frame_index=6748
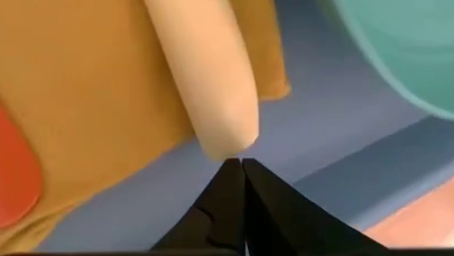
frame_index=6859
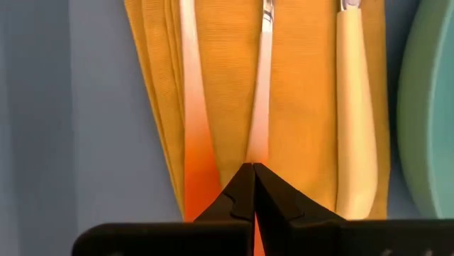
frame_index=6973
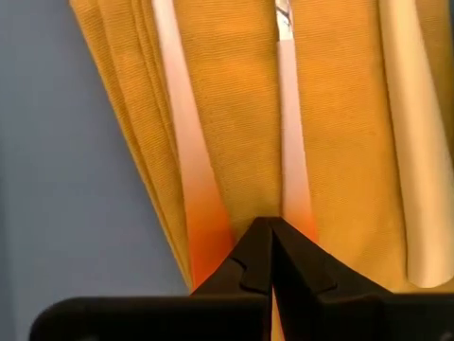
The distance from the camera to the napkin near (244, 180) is 10.6cm.
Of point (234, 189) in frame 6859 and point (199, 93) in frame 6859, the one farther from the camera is point (199, 93) in frame 6859.
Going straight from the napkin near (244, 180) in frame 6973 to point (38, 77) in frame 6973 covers 7.2cm.
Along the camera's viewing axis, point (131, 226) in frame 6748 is 11.6cm out.
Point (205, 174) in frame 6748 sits 12.3cm from the camera.
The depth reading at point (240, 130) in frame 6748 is 10.5cm.
